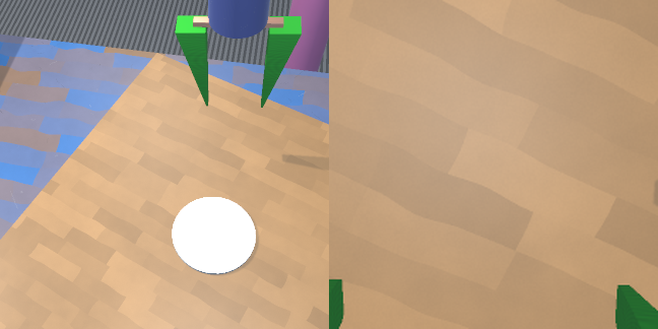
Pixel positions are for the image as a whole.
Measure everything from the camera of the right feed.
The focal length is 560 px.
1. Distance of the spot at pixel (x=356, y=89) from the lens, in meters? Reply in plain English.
The spot at pixel (x=356, y=89) appears at a camera distance of 0.206 m.
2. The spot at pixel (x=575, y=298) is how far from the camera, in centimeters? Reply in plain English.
The estimated depth of the spot at pixel (x=575, y=298) from the camera is 23.1 cm.
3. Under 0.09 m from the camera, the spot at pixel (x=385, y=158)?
No
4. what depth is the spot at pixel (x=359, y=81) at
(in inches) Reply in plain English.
In camera coordinates, the spot at pixel (x=359, y=81) has a depth of 8.1 in.
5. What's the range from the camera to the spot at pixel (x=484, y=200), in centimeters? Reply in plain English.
The spot at pixel (x=484, y=200) has a depth from the camera of 21.9 cm.
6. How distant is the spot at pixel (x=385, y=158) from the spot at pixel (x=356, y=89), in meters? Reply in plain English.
The distance separating the spot at pixel (x=356, y=89) and the spot at pixel (x=385, y=158) is roughly 0.028 m.
